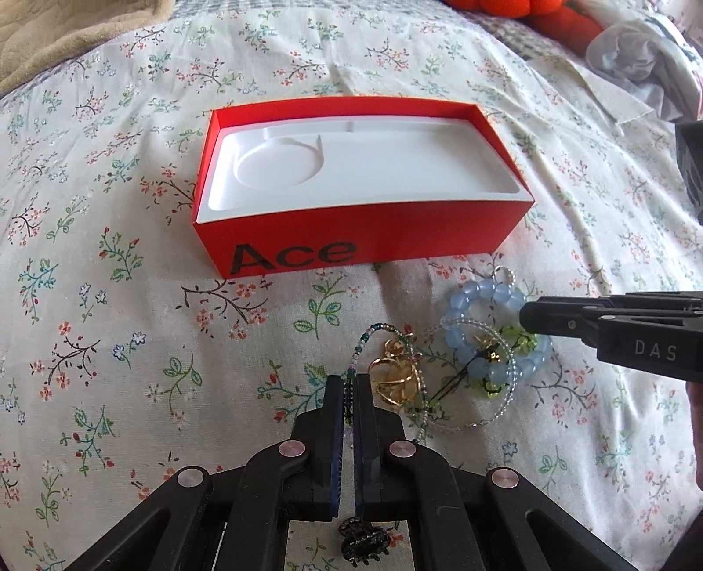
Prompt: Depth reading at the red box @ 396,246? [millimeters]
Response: 179

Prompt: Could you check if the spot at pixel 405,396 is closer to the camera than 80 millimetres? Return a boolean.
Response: false

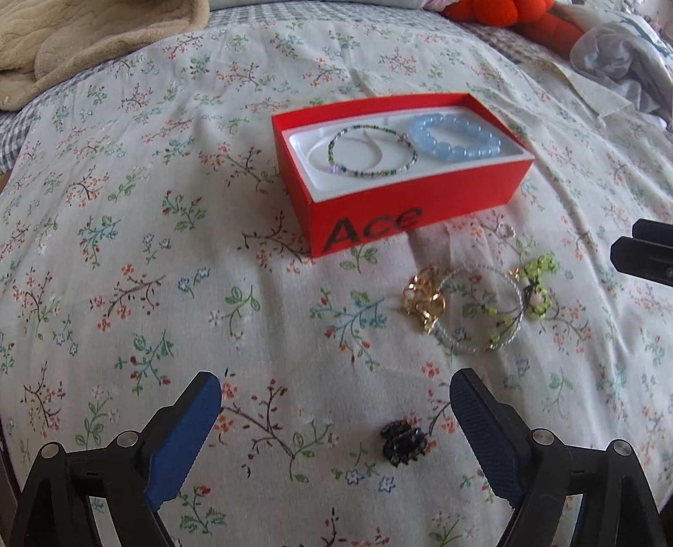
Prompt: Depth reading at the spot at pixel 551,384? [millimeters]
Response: 159

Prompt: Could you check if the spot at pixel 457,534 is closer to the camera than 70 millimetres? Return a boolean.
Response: false

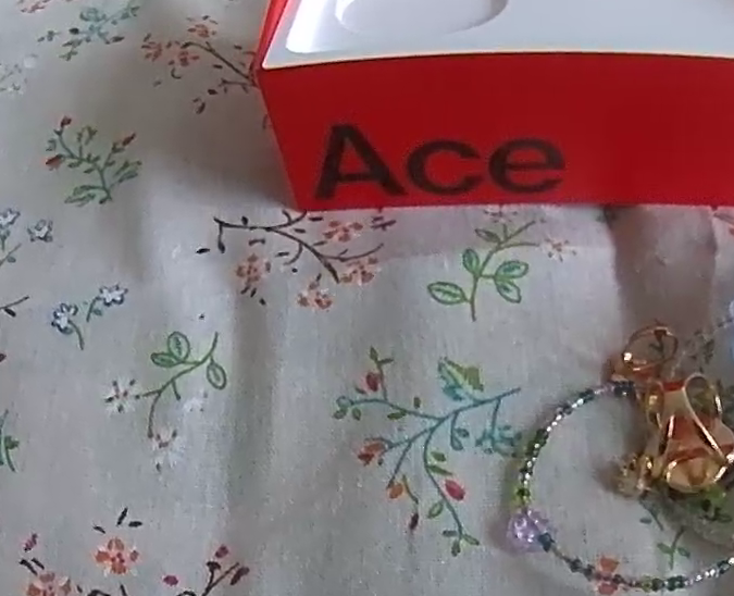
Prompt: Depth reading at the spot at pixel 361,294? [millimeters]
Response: 220

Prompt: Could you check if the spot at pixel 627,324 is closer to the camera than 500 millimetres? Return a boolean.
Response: true

